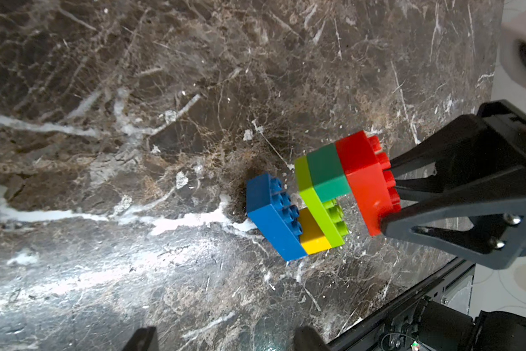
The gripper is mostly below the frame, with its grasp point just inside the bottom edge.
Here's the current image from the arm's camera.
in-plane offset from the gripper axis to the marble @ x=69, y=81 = left by 7.9 centimetres; up by 6.5 centimetres
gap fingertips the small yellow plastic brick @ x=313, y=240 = 13.6 centimetres
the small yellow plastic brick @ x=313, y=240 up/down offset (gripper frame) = down by 4.7 centimetres
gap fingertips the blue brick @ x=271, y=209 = 11.2 centimetres
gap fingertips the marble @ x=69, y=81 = 13.5 centimetres
